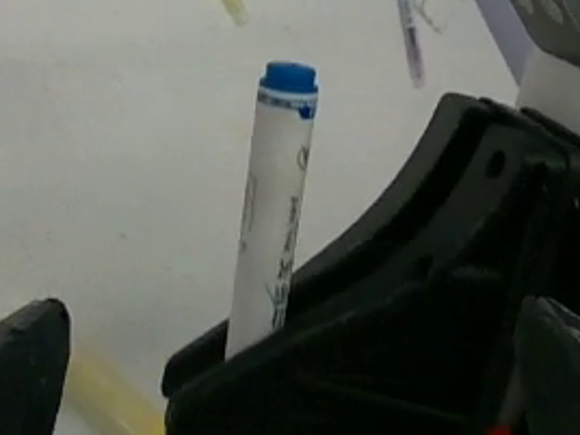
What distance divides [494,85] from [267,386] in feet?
1.842

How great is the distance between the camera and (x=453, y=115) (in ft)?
0.797

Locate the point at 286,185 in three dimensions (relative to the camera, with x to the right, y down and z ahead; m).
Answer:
(-0.001, -0.008, 0.209)

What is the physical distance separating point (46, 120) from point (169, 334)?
0.122 m

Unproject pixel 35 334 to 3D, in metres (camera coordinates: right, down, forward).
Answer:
(-0.038, 0.017, 0.129)

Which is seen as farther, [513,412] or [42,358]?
[513,412]

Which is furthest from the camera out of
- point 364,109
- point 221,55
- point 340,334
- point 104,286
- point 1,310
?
point 364,109

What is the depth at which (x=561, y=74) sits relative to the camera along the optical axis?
22.2 centimetres

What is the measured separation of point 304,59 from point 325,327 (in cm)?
37.8

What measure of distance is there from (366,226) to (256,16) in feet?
1.124

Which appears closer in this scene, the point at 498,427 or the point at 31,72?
the point at 498,427

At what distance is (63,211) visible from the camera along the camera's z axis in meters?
0.413

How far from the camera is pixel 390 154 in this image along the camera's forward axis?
59.3 cm

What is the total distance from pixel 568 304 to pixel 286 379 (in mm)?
75

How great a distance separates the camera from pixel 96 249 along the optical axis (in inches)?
16.43

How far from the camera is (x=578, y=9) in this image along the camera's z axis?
201 millimetres

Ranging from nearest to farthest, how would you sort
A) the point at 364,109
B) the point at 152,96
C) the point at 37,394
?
the point at 37,394
the point at 152,96
the point at 364,109

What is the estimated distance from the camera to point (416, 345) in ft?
0.714

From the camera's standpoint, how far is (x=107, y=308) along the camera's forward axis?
0.410 metres

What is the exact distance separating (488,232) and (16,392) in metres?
0.122

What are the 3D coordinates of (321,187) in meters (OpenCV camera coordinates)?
(0.020, -0.020, 0.536)

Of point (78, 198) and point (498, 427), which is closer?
point (498, 427)

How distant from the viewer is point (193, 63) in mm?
503
